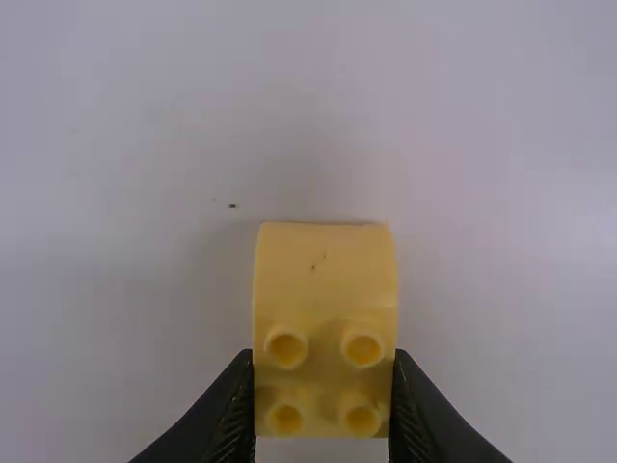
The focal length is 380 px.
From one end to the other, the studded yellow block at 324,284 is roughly 2 inches.
